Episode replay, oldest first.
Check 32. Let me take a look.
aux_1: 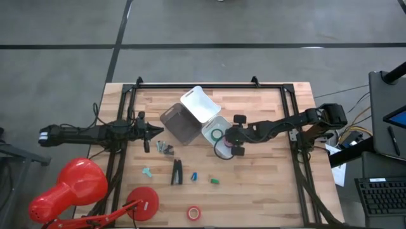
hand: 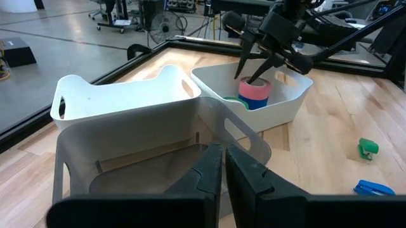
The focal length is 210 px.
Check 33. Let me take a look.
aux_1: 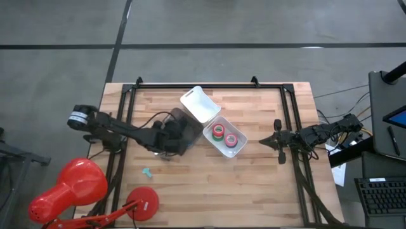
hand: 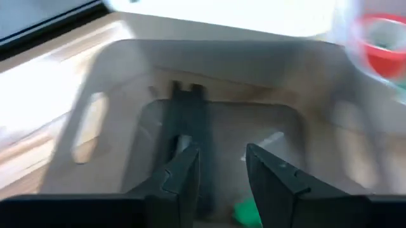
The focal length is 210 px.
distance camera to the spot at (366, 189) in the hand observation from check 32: 0.262 m
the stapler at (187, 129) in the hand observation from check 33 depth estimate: 0.213 m
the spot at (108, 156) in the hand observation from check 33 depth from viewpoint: 0.212 m
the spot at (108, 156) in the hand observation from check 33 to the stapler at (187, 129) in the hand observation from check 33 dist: 0.087 m
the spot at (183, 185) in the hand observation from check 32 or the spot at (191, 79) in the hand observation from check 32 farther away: the spot at (191, 79) in the hand observation from check 32
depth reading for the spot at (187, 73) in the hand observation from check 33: 0.245 m
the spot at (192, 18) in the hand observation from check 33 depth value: 0.181 m
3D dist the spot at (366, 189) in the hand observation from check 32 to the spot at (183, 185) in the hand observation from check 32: 0.303 m
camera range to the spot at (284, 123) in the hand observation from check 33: 0.223 m
